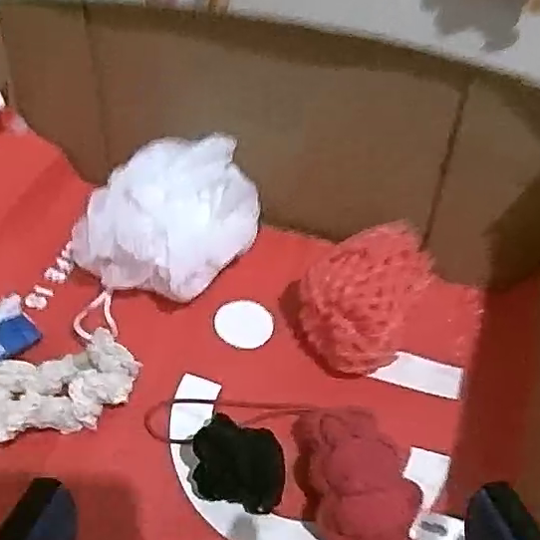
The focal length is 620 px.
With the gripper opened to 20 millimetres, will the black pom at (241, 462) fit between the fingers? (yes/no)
no
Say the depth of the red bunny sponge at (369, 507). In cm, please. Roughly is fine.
approximately 24 centimetres
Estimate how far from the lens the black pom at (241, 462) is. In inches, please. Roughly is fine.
approximately 10 inches
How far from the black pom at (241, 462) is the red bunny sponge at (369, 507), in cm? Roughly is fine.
approximately 6 centimetres
